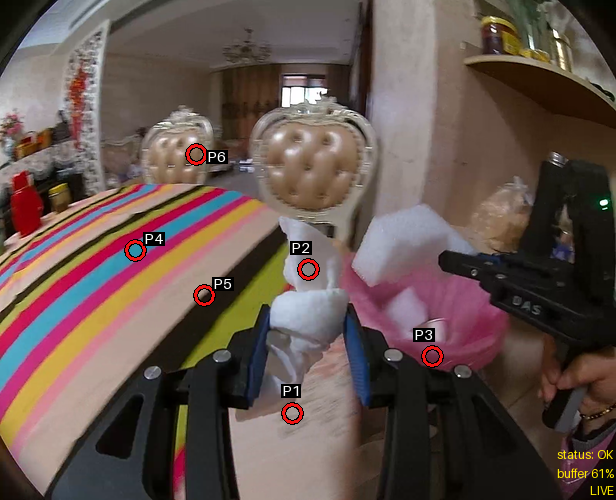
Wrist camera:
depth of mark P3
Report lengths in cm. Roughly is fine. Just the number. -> 19
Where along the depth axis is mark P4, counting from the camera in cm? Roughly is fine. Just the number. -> 35
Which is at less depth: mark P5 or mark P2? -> mark P2
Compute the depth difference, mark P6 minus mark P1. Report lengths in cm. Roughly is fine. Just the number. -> 97
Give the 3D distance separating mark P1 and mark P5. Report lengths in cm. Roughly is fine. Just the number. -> 18
